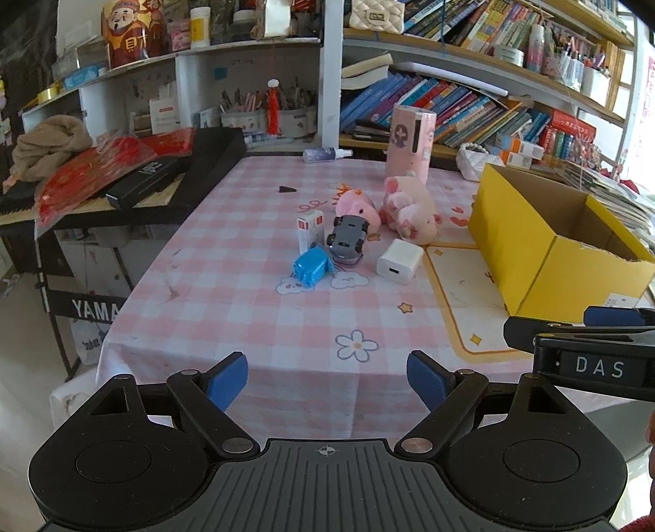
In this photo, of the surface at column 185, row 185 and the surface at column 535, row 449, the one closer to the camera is the surface at column 535, row 449.
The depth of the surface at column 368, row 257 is 39.0cm.
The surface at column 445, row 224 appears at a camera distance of 47.5cm.
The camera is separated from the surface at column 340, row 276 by 35.7cm.
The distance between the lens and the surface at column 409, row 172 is 53.8cm.
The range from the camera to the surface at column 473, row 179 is 66.2cm.
